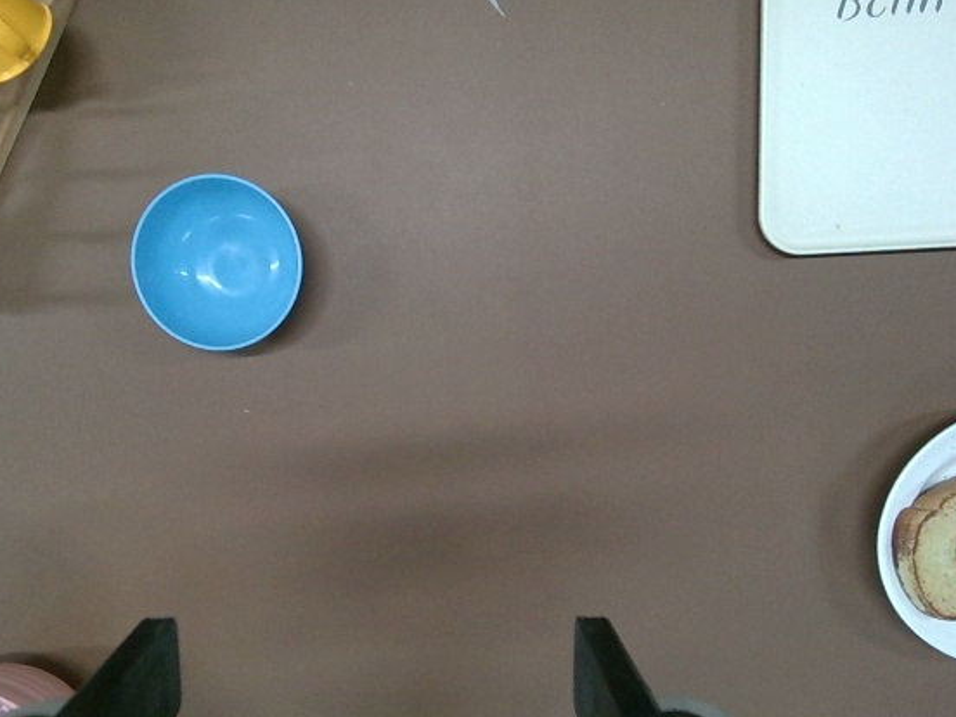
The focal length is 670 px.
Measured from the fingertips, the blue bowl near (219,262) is 449 mm away.
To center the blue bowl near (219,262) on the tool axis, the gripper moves 157 mm to the left and 123 mm up.
